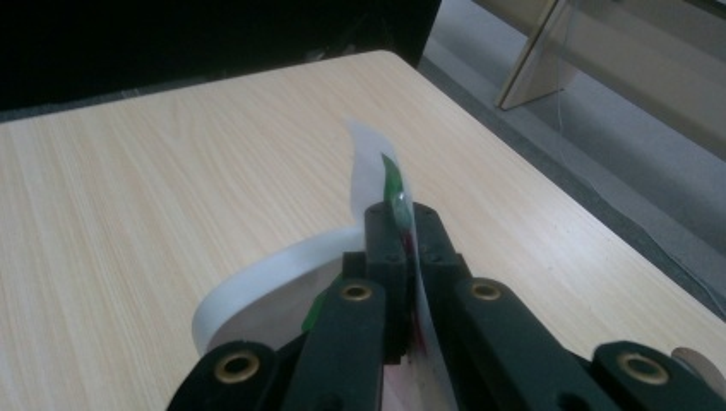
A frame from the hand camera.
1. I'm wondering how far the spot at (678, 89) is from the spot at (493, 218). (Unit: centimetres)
That's roughly 130.9 centimetres.
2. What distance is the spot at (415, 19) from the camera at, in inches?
Looks like 50.4 inches.
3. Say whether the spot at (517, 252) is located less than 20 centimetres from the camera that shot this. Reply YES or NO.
NO
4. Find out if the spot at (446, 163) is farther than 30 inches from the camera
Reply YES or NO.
NO
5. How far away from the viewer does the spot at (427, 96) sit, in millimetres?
That's 522 millimetres.
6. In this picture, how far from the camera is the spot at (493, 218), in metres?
0.398 metres from the camera.
